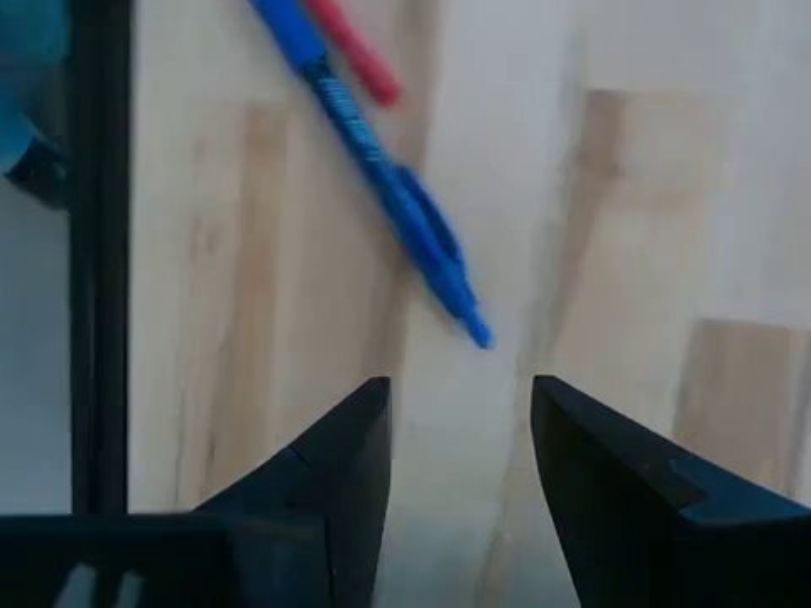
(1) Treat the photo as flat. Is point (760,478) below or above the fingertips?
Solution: Below
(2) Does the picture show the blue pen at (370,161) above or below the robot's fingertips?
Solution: Above
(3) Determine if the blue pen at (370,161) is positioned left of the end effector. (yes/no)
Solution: Yes
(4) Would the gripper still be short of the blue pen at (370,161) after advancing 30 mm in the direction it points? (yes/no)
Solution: Yes
